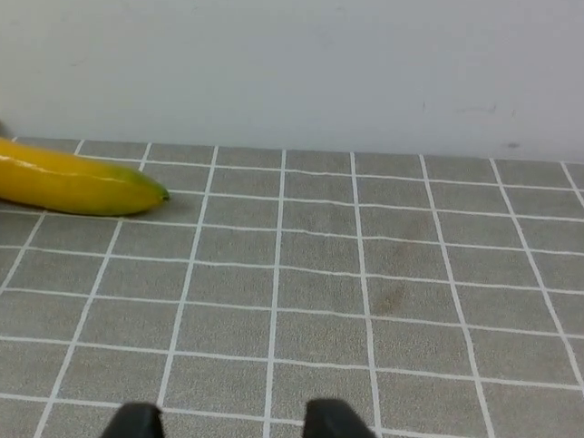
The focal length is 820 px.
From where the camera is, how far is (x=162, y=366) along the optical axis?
377 millimetres

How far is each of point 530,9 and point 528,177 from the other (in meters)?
0.11

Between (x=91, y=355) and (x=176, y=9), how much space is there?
0.848 feet

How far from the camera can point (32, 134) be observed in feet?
1.94

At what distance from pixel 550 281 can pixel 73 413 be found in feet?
0.89

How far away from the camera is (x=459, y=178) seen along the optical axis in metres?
0.57

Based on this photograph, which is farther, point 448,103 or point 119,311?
point 448,103

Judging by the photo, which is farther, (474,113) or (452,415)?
(474,113)

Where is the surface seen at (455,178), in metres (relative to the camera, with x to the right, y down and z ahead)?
(0.109, -0.027, 0.571)

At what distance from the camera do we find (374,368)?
390mm

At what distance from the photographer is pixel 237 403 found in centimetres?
35.9

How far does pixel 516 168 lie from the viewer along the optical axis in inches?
23.26

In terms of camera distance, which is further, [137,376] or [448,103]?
[448,103]

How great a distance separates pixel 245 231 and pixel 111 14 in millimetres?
178

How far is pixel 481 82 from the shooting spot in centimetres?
57.0

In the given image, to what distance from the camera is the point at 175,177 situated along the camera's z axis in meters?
0.55

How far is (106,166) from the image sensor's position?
480 mm

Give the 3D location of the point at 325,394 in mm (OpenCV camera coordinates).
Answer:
(15, 79, 370)

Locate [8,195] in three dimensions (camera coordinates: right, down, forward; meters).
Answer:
(-0.172, -0.015, 0.487)

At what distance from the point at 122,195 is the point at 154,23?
5.27 inches

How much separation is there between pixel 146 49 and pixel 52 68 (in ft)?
0.23
